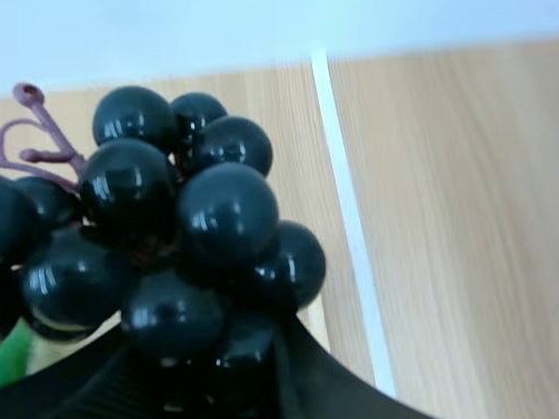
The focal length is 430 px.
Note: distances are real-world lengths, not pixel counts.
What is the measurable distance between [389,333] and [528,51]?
0.847 feet

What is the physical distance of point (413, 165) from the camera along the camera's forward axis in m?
0.33

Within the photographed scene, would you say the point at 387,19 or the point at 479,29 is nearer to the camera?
the point at 387,19

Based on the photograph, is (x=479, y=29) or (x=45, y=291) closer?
(x=45, y=291)

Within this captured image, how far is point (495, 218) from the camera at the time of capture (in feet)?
1.04

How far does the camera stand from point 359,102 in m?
0.34

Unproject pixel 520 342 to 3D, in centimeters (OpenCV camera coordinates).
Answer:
(16.3, 9.0, 29.6)

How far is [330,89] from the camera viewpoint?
1.107 feet

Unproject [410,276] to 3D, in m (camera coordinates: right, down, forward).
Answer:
(0.091, 0.046, 0.304)

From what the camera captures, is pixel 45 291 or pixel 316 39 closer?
pixel 45 291

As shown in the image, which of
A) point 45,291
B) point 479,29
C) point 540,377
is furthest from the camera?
point 479,29

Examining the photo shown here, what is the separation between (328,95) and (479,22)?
4.89 inches

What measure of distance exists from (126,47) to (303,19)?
0.12 meters

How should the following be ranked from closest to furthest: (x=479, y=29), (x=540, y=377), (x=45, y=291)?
(x=45, y=291)
(x=540, y=377)
(x=479, y=29)

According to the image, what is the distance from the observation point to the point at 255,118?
32.8 centimetres

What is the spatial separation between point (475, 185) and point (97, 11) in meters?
0.28

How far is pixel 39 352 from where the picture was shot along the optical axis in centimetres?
23.2

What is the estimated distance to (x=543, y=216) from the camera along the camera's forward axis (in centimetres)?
32.0

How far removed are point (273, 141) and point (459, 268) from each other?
0.16 metres

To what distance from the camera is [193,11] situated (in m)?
0.27

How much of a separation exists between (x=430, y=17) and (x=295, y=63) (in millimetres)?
104

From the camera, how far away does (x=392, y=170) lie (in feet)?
1.06

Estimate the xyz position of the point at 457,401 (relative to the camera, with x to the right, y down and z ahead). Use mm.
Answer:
(116, 126, 285)
